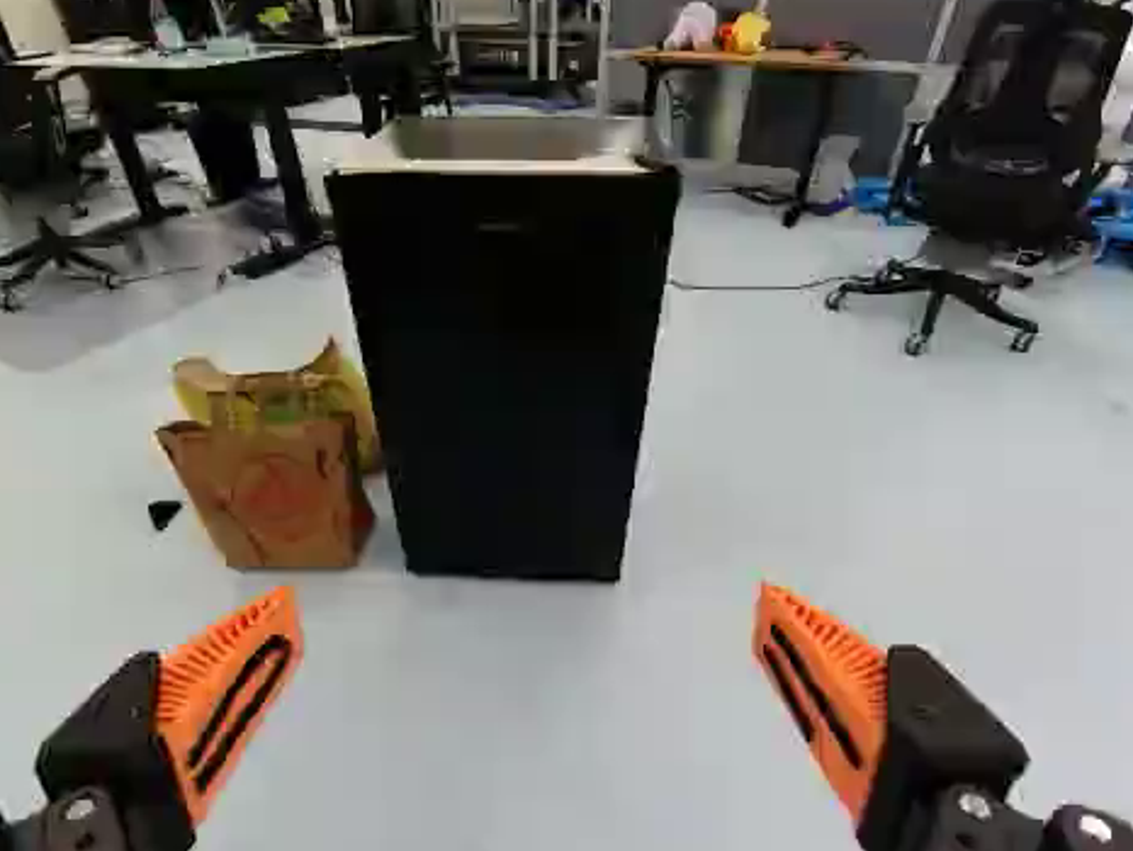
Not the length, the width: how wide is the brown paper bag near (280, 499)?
33.4 centimetres.
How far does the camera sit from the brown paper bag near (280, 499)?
117.2 centimetres.
